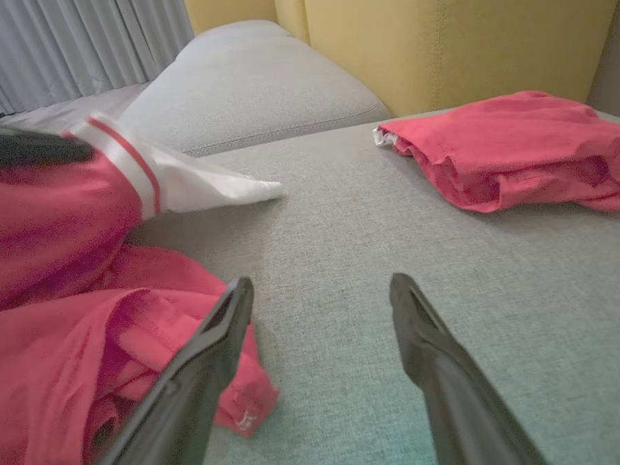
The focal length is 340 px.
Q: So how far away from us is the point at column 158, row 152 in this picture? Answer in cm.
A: 19.3cm
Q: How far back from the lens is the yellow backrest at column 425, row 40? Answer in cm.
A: 50.7cm
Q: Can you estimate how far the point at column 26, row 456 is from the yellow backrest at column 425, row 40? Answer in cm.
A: 60.0cm
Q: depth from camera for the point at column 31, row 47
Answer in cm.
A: 300.3cm
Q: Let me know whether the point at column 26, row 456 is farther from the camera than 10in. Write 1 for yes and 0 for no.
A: 0
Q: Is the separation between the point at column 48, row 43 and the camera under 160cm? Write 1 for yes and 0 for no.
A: 0
